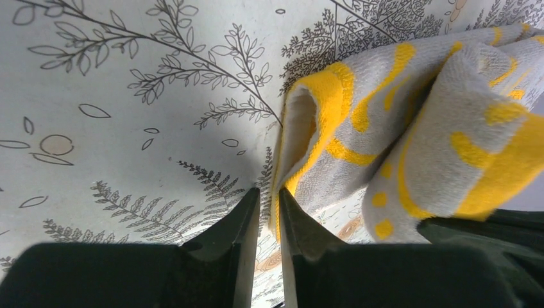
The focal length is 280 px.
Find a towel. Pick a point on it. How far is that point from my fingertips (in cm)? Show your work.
Where the fingertips would meet: pixel (268, 193), depth ≈ 14.9 cm
Towel: pixel (354, 104), depth ≈ 12.8 cm
Ahead = object depth - fingertip depth = 12.8 - 14.9 = -2.1 cm
Right of the fingertips ≈ 4.0 cm
Down from the fingertips ≈ -4.4 cm
Total distance = √(ahead² + right² + down²) = √((-2.1)² + 4.0² + (-4.4)²) = 6.3 cm
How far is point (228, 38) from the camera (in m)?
0.088
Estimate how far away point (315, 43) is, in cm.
11.1
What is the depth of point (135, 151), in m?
0.093
